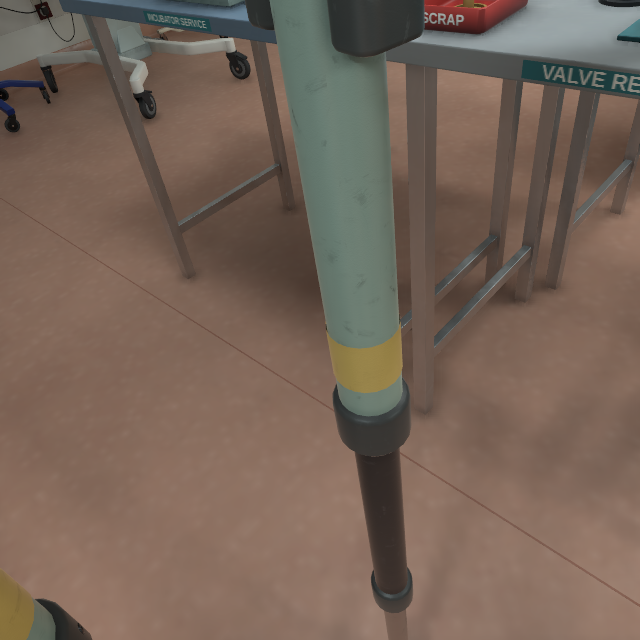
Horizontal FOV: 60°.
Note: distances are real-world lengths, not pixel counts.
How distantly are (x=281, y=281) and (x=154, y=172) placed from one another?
0.470 meters

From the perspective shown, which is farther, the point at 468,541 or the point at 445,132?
the point at 445,132

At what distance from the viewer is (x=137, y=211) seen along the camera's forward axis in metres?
2.116

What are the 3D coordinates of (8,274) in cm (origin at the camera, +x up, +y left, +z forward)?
(15.6, 107.1, 190.7)

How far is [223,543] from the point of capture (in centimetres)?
108.8

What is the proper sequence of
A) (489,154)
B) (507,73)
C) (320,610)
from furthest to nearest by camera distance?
(489,154), (320,610), (507,73)

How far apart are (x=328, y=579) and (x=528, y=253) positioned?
876 mm

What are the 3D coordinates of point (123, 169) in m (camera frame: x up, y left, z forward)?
(0.653, 0.853, 2.407)

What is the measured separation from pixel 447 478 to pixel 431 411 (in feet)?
0.563

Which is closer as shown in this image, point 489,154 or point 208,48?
point 489,154

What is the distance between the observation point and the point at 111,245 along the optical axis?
1959 mm

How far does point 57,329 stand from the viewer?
5.412ft

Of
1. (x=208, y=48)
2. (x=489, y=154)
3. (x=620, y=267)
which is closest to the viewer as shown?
(x=620, y=267)

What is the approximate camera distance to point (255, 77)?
305.8cm

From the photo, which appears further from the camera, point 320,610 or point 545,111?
point 545,111

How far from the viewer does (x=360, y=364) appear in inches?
12.74

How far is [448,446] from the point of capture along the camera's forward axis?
3.879ft

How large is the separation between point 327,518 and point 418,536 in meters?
0.179

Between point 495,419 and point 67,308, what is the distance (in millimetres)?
1296

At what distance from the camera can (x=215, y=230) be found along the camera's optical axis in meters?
1.942

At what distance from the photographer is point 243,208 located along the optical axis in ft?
6.656

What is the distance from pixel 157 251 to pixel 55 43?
2.485 m

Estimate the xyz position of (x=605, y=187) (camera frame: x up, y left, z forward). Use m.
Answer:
(0.359, -0.773, 1.503)
